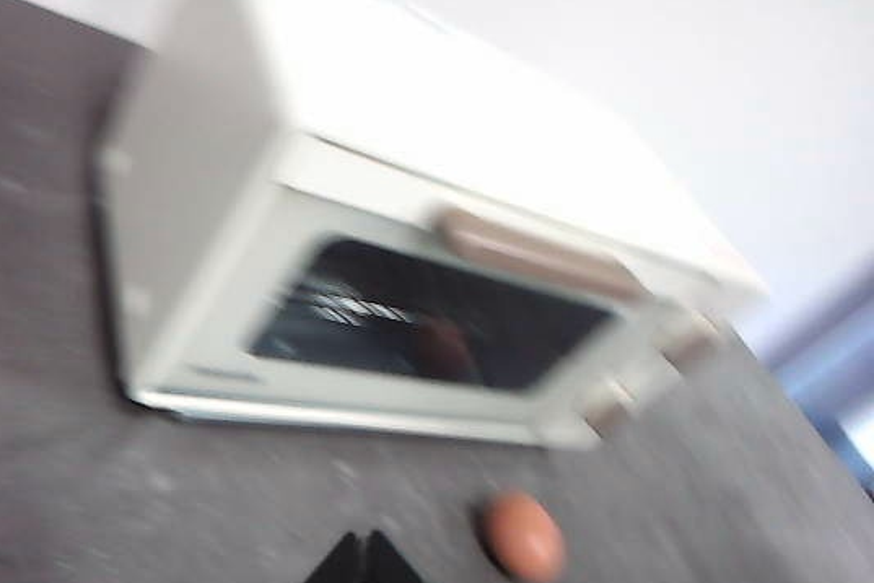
The span of the reddish-brown egg from edge to edge is 6.1 cm.
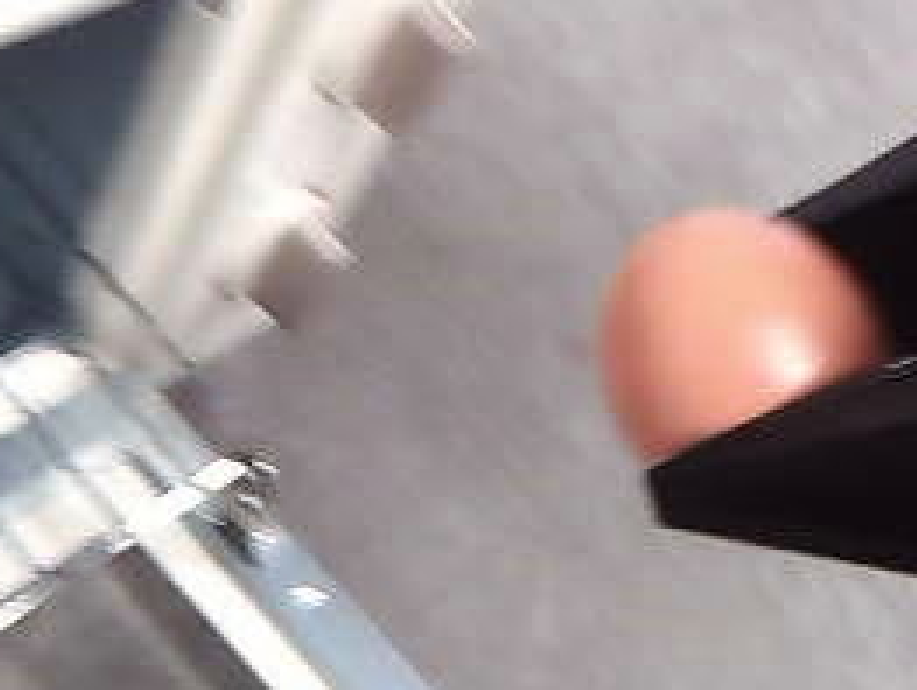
The span of the egg from edge to edge is 3.8 cm.
